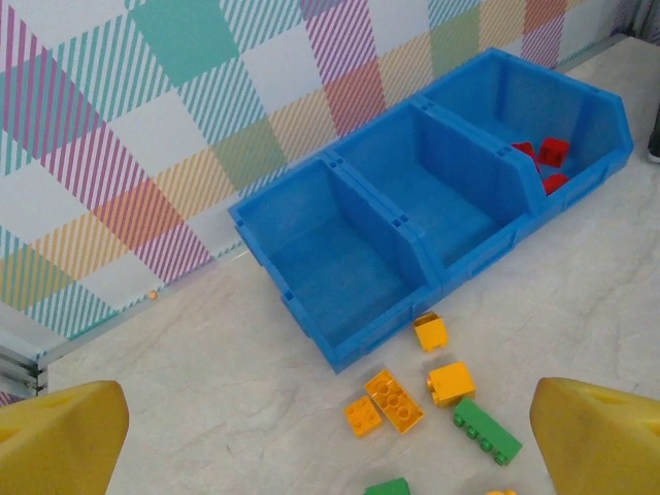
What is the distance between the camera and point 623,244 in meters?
0.485

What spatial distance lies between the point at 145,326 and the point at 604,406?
62.0 centimetres

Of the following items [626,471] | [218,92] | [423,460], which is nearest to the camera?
[626,471]

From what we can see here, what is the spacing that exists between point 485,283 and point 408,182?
0.660 feet

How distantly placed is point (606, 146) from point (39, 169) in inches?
27.28

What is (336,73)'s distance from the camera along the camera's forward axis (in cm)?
55.2

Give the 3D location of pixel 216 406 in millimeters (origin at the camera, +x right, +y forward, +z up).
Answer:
(-133, 496, -194)

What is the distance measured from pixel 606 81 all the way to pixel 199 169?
2.196ft

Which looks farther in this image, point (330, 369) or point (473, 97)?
point (473, 97)

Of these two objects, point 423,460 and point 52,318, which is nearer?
point 423,460

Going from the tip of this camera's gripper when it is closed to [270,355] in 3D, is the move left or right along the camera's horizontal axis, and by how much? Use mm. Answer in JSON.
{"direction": "left", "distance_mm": 69}

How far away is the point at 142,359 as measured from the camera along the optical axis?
0.567 meters

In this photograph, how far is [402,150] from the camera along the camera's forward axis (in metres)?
0.608

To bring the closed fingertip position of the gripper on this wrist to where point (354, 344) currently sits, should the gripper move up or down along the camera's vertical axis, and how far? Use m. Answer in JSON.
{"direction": "down", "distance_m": 0.069}

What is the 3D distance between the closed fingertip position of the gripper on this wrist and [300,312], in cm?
33.2

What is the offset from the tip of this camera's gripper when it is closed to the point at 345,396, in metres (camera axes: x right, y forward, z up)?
(0.024, 0.370, -0.134)

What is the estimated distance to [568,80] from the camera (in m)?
0.514

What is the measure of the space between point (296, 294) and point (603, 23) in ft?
2.399

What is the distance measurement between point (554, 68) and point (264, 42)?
0.558 meters

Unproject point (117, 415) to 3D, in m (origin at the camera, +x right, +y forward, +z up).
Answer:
(-0.046, 0.090, -0.037)

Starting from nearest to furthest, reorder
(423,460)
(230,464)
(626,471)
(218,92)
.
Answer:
1. (626,471)
2. (423,460)
3. (230,464)
4. (218,92)

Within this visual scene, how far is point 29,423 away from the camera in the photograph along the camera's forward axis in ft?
0.229

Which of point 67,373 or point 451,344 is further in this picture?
point 67,373

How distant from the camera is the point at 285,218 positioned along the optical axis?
0.574 m

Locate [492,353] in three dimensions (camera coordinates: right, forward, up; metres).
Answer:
(0.188, 0.450, -0.117)

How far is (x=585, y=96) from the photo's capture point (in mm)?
501

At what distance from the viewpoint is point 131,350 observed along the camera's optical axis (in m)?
0.581
